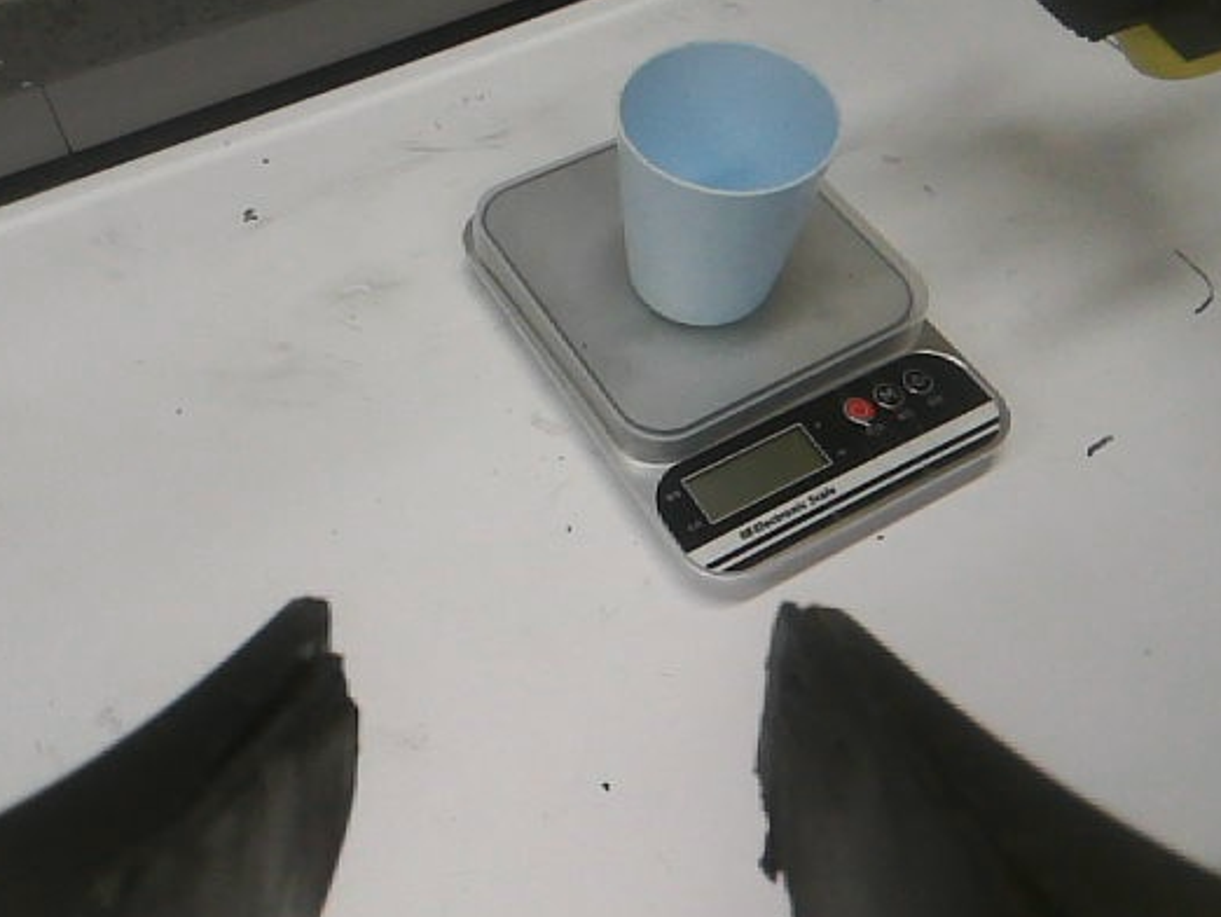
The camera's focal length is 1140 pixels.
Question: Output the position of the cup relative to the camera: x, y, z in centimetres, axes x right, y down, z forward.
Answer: (5.7, -10.5, 42.3)

